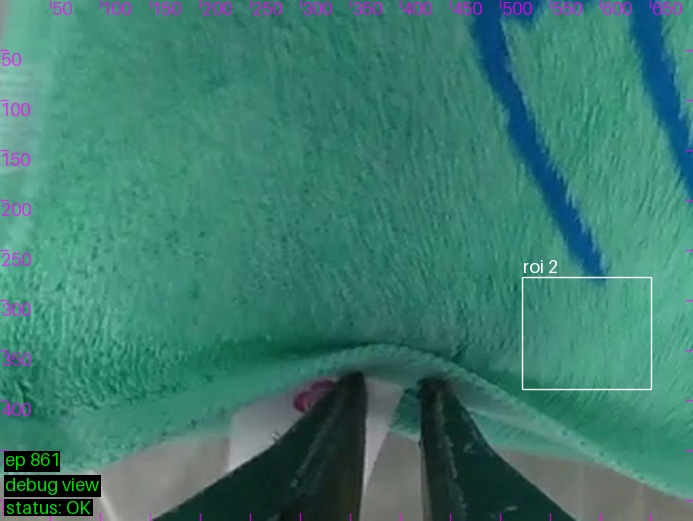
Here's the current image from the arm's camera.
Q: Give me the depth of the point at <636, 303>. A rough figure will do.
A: about 15 centimeters
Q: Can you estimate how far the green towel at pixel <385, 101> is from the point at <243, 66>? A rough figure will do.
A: about 2 centimeters
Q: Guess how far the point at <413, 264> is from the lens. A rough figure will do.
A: about 14 centimeters
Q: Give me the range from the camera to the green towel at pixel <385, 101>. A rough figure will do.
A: about 12 centimeters
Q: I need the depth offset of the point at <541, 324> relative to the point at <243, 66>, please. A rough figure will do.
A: about 3 centimeters
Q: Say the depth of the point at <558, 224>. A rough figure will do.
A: about 14 centimeters
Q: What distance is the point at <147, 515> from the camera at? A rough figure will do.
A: about 16 centimeters
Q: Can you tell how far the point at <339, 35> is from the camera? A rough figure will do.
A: about 12 centimeters
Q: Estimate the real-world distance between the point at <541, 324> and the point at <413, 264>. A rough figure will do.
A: about 3 centimeters
